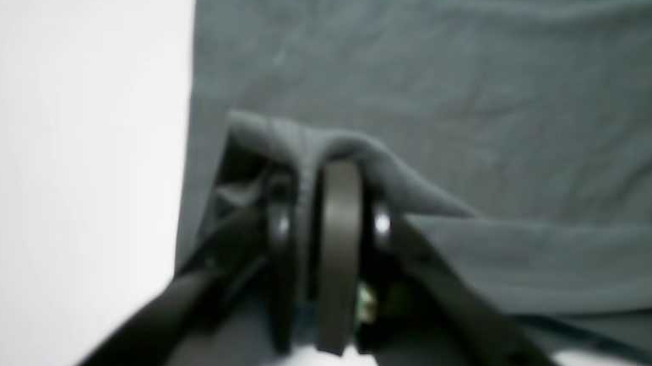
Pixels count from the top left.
Tell me the distance from the camera to the surface at [226, 98]. 232 millimeters
What's the distance to the surface at [111, 323] from the camera position? 186 millimeters
Please report the distance between the lens and the surface at [100, 161]. 209 millimeters
Not the pixel distance, the real one: how far is the surface at [601, 113] from the surface at [111, 323]? 283 millimeters
Would the surface at [154, 337] be farther from the viewpoint than the surface at [59, 105]? No
Compute the norm of the vector from the surface at [122, 219] to the surface at [154, 337]. 152 millimeters
